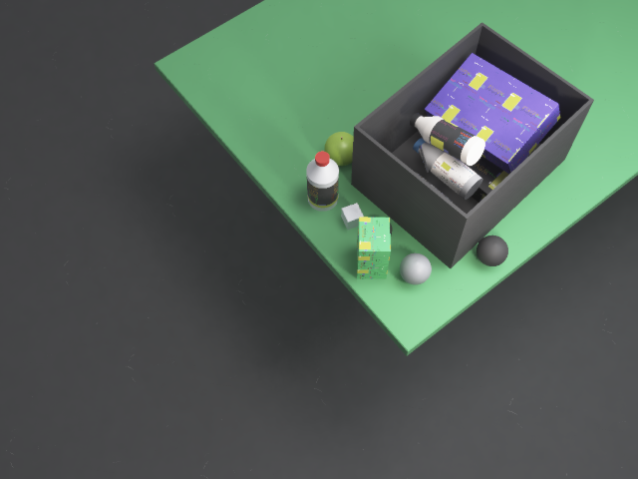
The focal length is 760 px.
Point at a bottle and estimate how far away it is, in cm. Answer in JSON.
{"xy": [450, 170], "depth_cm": 155.2}
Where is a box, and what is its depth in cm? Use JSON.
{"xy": [373, 247], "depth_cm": 150.0}
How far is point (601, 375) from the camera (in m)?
2.164
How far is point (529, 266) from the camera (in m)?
2.328
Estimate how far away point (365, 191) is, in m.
1.690
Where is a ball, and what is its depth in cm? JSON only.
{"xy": [415, 268], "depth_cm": 155.3}
